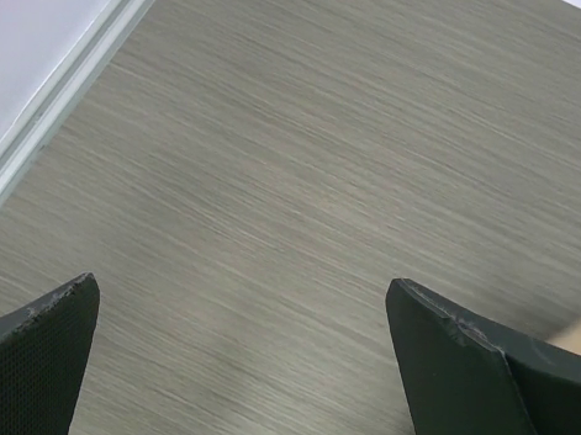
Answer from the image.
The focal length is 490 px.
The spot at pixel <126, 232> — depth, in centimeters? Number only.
41.1

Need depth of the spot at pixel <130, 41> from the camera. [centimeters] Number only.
47.9

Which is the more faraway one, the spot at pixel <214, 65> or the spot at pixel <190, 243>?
spot at pixel <214, 65>

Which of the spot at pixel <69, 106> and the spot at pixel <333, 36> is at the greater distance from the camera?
spot at pixel <333, 36>

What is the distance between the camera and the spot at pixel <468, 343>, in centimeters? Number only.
10.0

